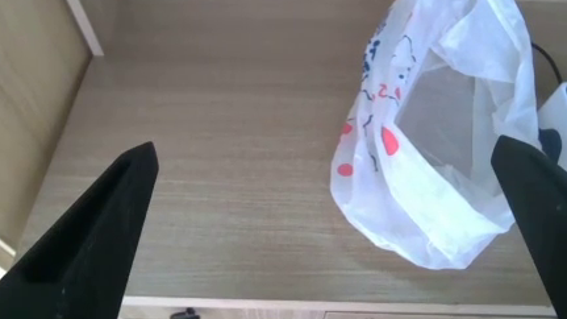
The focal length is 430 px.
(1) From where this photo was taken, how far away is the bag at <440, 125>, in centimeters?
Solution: ~52.0 cm.
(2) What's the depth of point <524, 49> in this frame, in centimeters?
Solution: ~48.7 cm.
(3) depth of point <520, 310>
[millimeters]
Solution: ~404 mm.
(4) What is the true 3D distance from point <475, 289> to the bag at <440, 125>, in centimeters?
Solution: ~19.5 cm.
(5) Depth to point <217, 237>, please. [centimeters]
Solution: ~43.2 cm.
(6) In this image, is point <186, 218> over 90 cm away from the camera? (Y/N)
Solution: N.
